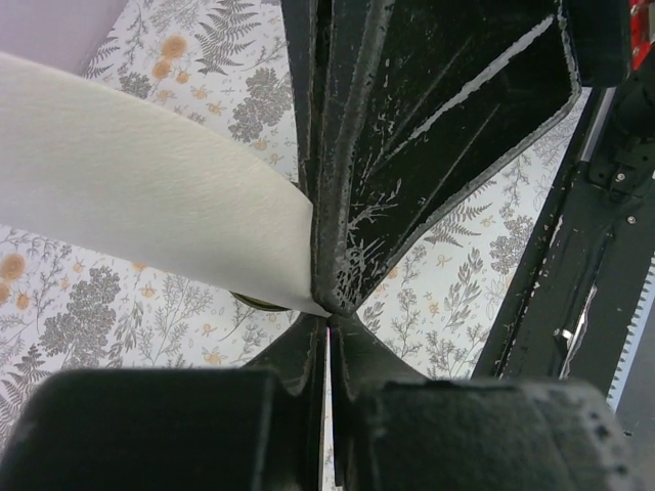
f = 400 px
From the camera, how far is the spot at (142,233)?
3.0 in

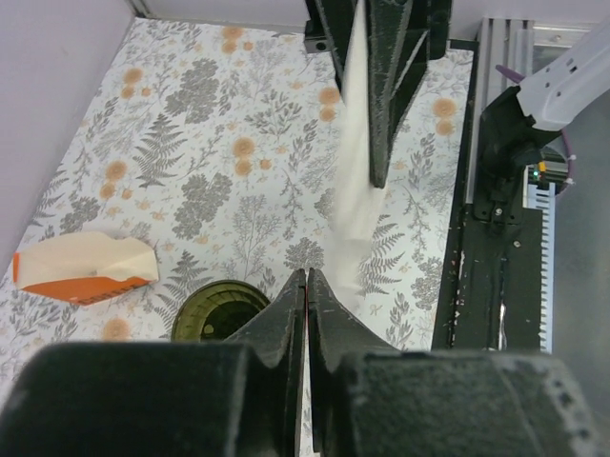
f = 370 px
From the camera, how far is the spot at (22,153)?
24.9 in

